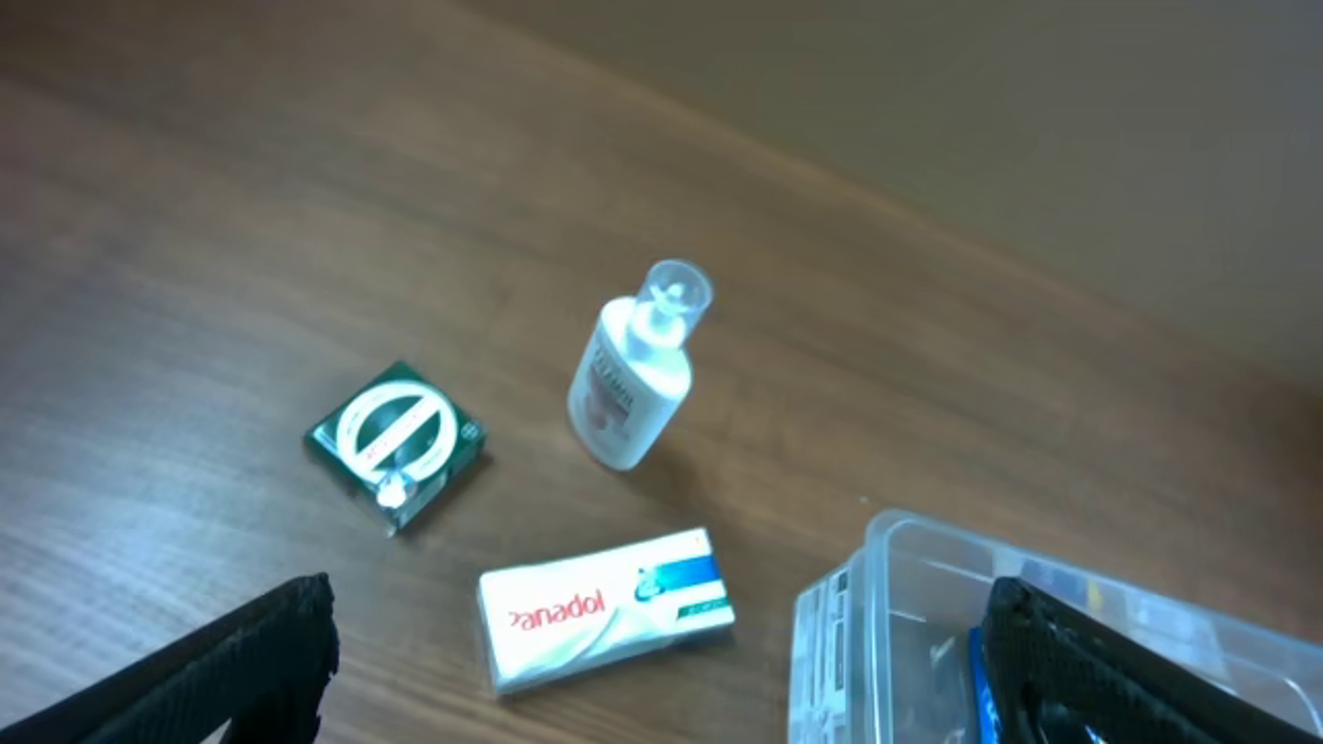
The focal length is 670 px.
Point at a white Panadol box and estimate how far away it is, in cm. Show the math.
Pixel: (602, 602)
Edges: (485, 636), (718, 572)
Size in the image = sqrt((718 - 485)**2 + (636 - 572)**2) = 242 px
Physical size ~ 11.9 cm
Depth = focal length * physical size / size in the image = 670 * 11.9 / 242 = 32.9 cm
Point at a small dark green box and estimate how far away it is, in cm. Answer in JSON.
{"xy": [400, 439], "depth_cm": 33.3}
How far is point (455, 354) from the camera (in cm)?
40.0
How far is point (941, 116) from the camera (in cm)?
57.5
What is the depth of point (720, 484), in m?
0.412
